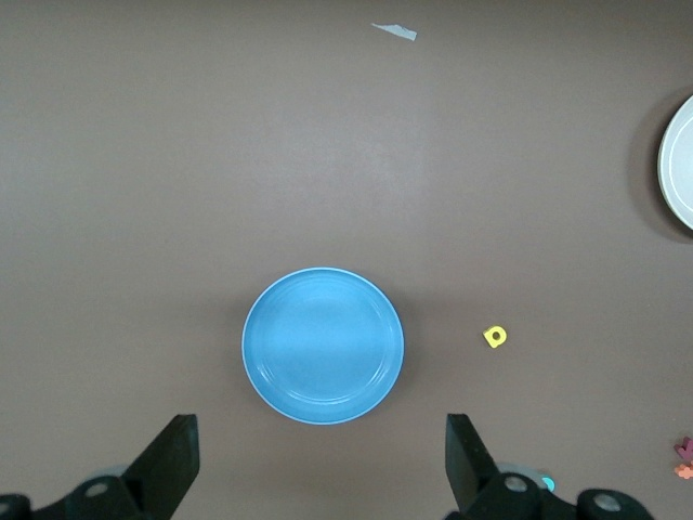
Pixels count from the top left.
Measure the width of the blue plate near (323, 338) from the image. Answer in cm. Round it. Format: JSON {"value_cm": 20}
